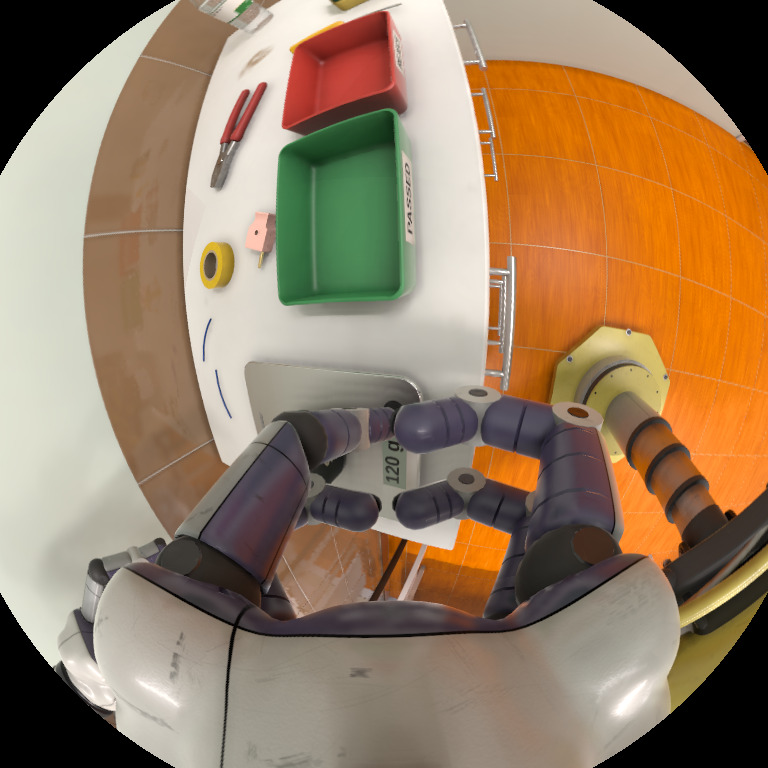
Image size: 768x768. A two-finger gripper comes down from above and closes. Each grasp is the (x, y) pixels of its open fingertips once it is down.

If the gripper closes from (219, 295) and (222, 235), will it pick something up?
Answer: Yes

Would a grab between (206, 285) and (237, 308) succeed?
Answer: No

